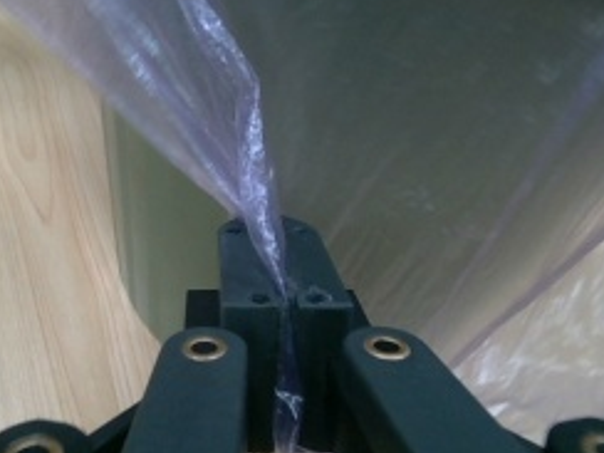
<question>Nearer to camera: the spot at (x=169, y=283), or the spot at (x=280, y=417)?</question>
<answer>The spot at (x=280, y=417) is nearer.</answer>
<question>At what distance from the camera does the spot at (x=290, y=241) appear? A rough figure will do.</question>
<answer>About 0.10 m.</answer>
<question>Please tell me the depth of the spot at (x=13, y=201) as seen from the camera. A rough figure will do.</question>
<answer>0.25 m or so.</answer>
